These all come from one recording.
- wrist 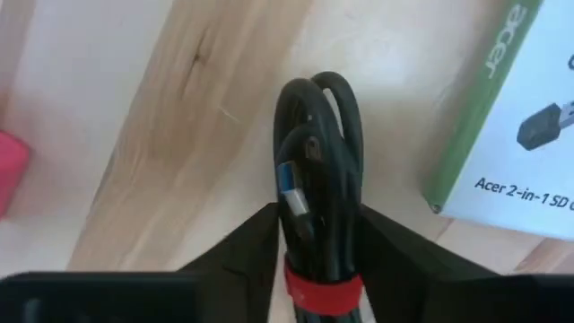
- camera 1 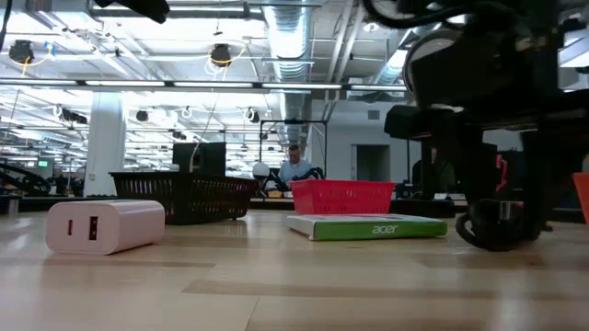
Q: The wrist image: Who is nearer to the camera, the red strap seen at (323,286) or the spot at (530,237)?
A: The red strap seen at (323,286)
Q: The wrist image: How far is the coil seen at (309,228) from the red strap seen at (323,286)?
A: 0.019 meters
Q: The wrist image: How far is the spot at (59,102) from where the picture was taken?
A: 0.103 meters
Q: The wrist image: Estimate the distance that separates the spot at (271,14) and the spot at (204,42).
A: 0.024 meters
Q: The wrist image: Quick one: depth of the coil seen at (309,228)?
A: 0.091 meters
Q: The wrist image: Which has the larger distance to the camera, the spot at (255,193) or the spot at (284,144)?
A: The spot at (255,193)
